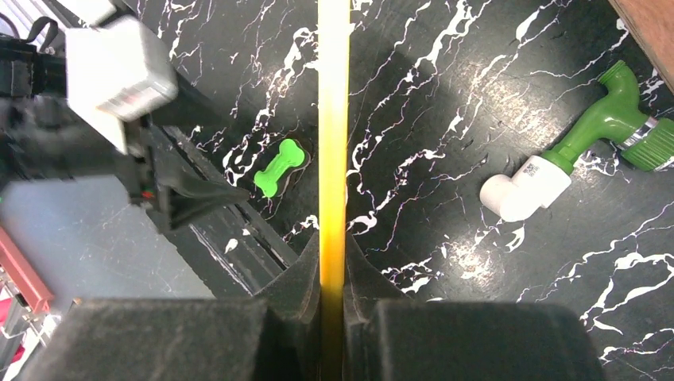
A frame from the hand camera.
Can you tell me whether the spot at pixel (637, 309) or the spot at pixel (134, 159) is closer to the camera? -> Between the spot at pixel (637, 309) and the spot at pixel (134, 159), the lens is nearest to the spot at pixel (134, 159).
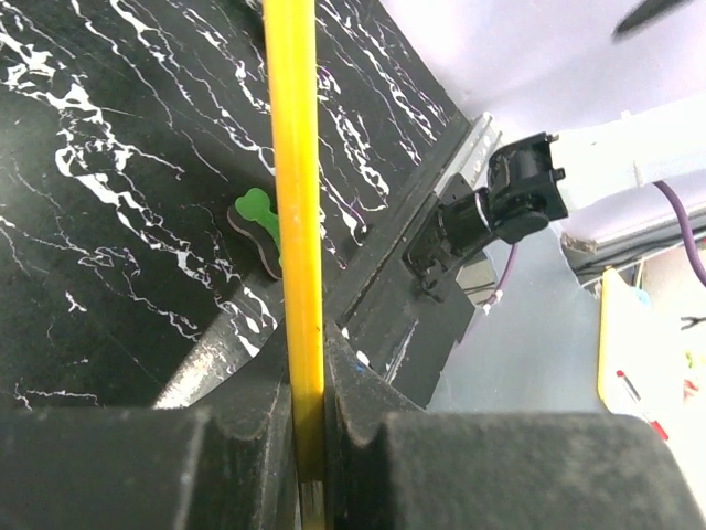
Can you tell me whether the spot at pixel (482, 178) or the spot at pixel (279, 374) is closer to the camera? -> Between the spot at pixel (482, 178) and the spot at pixel (279, 374), the lens is nearest to the spot at pixel (279, 374).
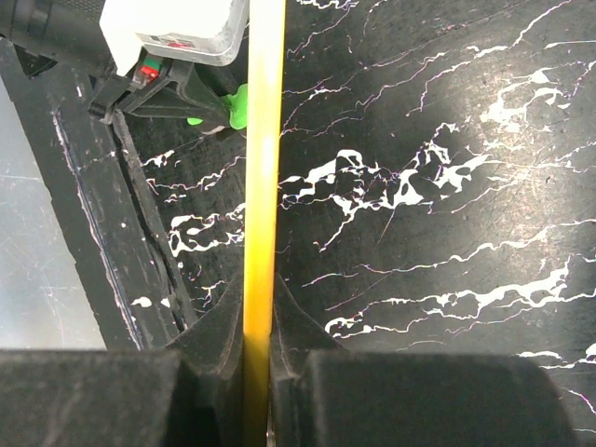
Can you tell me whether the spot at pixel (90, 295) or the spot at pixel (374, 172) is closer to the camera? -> Between the spot at pixel (90, 295) and the spot at pixel (374, 172), the lens is nearest to the spot at pixel (374, 172).
